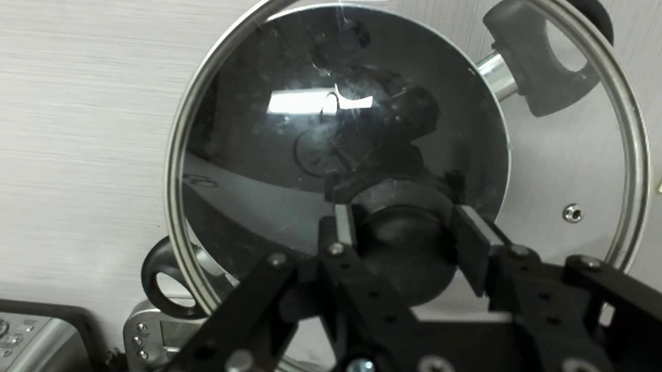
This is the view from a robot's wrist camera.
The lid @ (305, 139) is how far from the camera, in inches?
about 8.2 inches
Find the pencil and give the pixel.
not in frame
